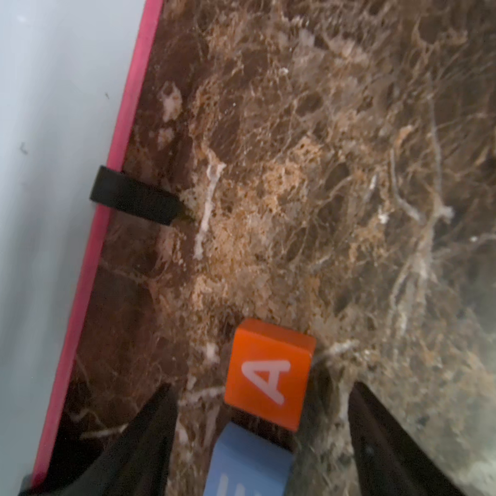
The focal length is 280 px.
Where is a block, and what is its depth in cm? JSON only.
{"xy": [272, 352], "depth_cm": 10.3}
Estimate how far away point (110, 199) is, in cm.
10.4
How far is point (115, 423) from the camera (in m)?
0.146
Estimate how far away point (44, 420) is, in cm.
12.4
